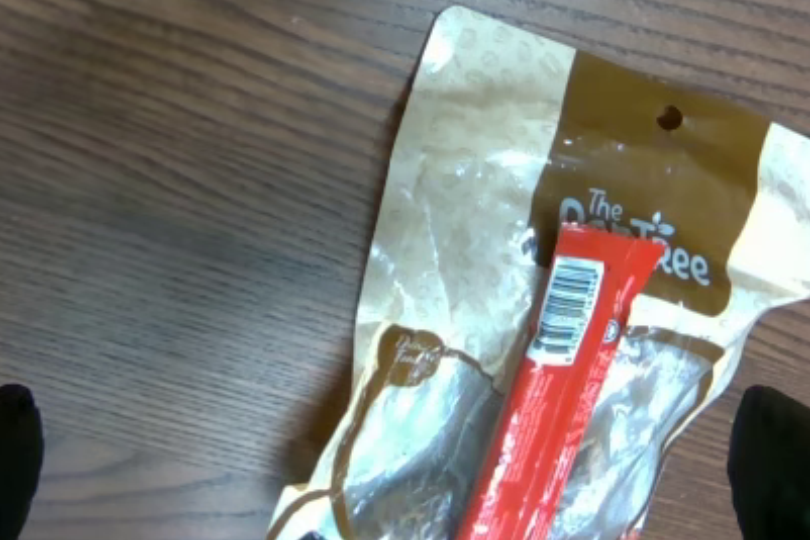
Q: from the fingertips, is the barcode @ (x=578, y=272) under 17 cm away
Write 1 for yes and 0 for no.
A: 1
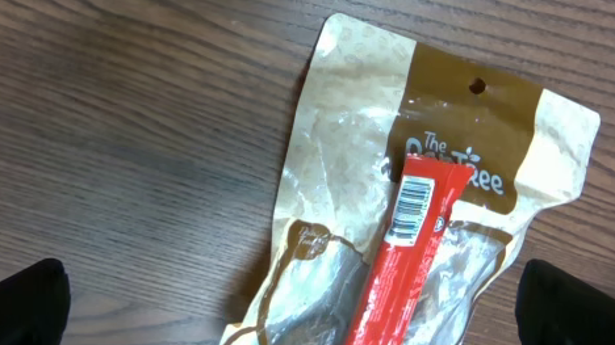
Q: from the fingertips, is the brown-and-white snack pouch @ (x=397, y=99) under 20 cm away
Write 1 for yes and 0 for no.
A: 1
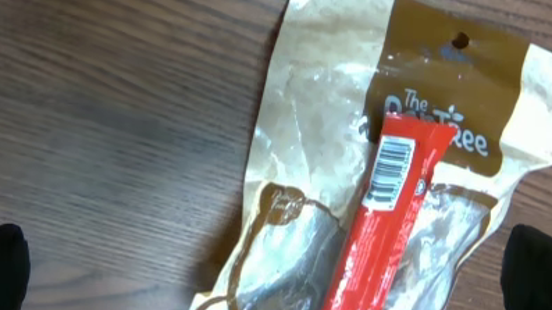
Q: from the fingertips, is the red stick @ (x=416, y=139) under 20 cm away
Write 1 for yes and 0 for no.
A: 1
